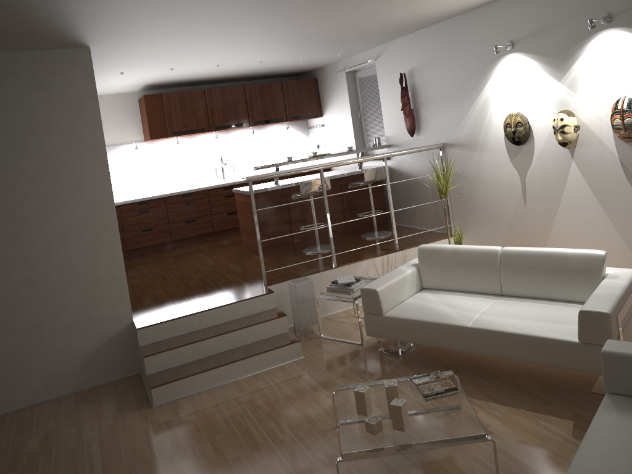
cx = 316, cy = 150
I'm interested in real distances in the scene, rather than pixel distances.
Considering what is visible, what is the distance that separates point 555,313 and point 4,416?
4161 millimetres

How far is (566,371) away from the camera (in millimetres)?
3638

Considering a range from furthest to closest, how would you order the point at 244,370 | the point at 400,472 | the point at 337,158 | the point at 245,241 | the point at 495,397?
1. the point at 337,158
2. the point at 245,241
3. the point at 244,370
4. the point at 495,397
5. the point at 400,472

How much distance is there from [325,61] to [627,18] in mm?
4396

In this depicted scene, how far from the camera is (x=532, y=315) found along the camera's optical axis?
12.0 ft

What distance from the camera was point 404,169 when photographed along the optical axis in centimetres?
683

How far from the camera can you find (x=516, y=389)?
3.51 metres

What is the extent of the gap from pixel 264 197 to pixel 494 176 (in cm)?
266

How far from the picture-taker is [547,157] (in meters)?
4.77

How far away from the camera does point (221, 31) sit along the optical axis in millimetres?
4668

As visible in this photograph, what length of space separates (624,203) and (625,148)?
0.43m

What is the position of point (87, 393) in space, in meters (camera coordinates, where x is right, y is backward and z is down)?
(-1.84, -4.37, 1.96)

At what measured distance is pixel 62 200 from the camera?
4427 mm

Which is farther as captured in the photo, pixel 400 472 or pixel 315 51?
pixel 315 51

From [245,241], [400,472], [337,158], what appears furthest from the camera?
[337,158]

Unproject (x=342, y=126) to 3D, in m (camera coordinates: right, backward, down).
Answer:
(0.40, -8.18, -0.37)

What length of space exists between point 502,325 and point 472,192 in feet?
7.57

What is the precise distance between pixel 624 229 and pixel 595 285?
30.0 inches

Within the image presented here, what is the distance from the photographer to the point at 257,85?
828 centimetres

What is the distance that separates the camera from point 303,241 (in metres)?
6.70

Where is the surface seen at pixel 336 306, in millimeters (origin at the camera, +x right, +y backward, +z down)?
(202, -5442, 1570)

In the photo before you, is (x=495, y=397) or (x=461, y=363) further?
(x=461, y=363)

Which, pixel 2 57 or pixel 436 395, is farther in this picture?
pixel 2 57
